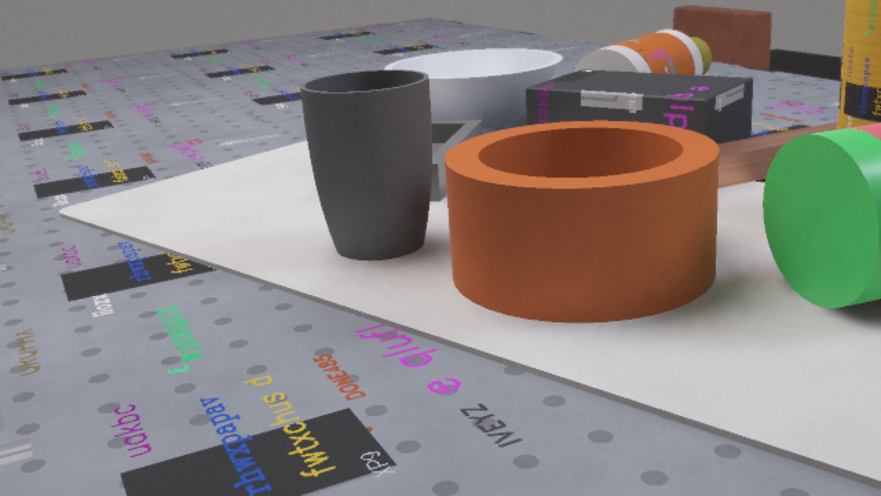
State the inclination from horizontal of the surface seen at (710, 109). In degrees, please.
90

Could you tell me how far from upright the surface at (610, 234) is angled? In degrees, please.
0

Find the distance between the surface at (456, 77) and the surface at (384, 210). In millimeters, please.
231

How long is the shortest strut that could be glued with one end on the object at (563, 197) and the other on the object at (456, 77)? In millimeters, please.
198

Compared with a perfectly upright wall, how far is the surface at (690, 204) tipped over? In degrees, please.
0

